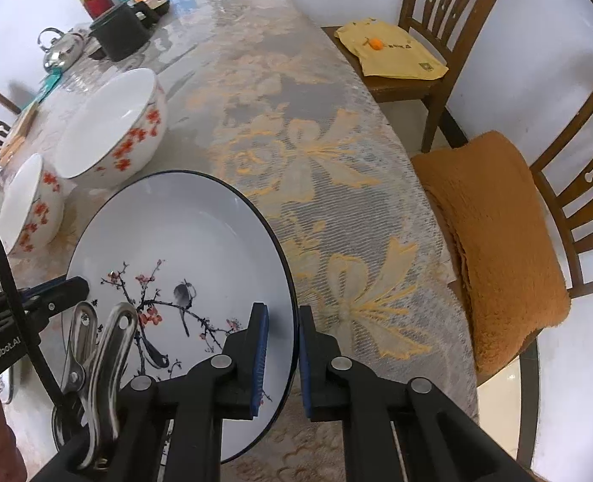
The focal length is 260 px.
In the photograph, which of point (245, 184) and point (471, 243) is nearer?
point (245, 184)

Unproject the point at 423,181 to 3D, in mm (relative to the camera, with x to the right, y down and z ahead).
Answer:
(283, -132, 522)

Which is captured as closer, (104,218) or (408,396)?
(408,396)

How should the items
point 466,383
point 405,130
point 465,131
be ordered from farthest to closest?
point 405,130
point 465,131
point 466,383

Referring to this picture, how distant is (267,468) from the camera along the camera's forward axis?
129mm

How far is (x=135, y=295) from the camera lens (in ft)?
0.491

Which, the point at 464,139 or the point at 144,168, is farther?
the point at 464,139

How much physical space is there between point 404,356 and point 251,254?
0.114 meters

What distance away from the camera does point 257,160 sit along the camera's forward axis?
0.198 m

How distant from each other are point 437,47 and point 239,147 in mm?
850

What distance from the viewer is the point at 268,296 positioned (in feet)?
0.407

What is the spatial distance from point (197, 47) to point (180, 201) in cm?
28.6

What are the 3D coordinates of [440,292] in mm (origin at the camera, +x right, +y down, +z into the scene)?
(97, 34, 154)

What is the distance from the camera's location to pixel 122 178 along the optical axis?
179mm

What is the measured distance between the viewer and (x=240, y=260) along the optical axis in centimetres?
13.8

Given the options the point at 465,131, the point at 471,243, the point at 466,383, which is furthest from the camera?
the point at 465,131

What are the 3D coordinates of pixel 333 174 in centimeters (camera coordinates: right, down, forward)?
(2.7, -4.9, 18.7)

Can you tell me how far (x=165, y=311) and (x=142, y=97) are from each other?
7.62 inches

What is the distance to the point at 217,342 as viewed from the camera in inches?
5.22

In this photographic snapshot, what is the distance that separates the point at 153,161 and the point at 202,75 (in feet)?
0.410

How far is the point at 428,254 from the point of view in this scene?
16.2 cm

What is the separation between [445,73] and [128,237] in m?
0.886

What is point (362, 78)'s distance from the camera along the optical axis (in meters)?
0.628
